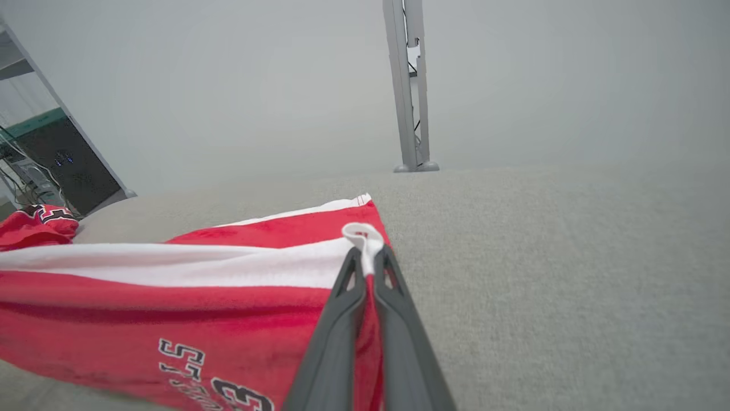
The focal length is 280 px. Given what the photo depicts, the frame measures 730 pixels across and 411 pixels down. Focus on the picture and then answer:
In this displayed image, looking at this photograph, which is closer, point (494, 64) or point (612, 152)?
point (494, 64)

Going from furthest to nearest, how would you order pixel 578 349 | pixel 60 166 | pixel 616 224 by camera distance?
pixel 60 166 → pixel 616 224 → pixel 578 349

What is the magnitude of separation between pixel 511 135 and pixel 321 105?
17.11 inches

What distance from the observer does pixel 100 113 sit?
79.6 centimetres

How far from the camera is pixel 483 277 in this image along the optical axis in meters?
0.229

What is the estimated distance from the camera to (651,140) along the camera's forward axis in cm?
55.5

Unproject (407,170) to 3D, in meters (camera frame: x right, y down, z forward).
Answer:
(0.109, -0.147, 0.718)

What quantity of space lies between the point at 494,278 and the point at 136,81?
0.946 metres

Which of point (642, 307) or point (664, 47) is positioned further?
point (664, 47)

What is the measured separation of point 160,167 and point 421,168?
2.646 ft

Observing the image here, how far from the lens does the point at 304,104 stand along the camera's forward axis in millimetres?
664

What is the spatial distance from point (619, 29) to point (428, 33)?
33.0 centimetres

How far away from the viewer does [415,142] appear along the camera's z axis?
2.231ft

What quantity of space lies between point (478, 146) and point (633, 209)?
422 millimetres

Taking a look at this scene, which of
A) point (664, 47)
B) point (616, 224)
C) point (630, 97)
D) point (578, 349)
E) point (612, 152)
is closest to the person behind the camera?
point (578, 349)

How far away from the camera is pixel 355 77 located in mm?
606

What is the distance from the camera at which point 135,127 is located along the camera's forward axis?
80.1 centimetres

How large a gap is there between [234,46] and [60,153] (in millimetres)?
1588

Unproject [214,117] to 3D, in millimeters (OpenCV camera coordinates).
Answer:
(-394, -289, 734)

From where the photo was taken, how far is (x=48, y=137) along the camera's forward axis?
1.399m

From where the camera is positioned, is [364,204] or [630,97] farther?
[630,97]

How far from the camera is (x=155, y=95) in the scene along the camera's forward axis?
2.376 ft

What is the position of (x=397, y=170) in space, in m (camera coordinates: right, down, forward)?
(0.085, -0.146, 0.721)
